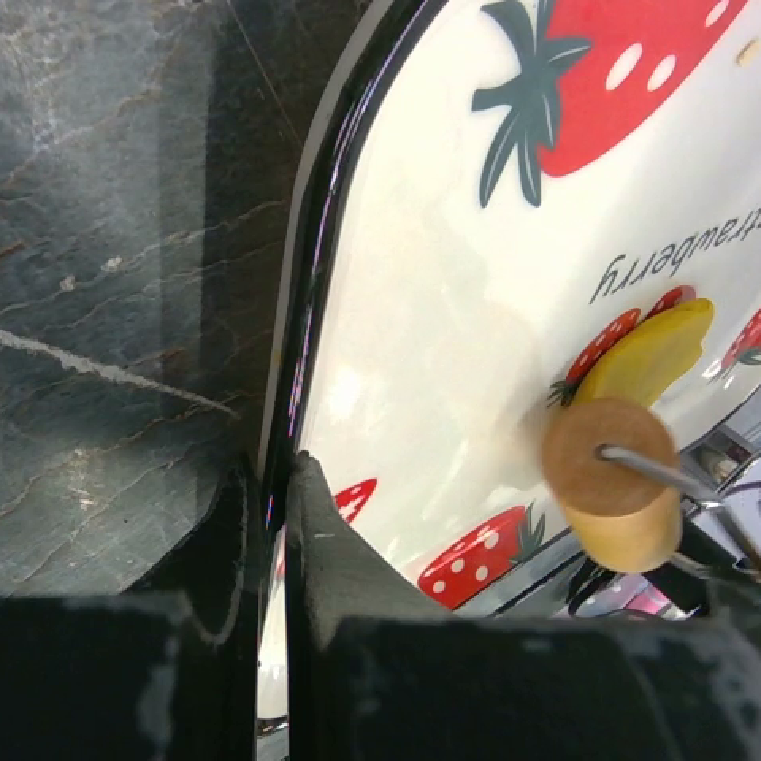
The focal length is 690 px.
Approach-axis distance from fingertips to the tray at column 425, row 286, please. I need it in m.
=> 0.029 metres
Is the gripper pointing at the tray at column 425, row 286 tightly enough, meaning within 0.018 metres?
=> no
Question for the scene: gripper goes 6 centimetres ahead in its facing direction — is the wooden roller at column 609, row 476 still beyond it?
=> no
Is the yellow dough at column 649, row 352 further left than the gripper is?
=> no
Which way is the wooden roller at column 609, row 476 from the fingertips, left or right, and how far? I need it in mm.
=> right by 109 millimetres
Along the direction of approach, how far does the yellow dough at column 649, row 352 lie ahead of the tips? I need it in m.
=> 0.086 metres
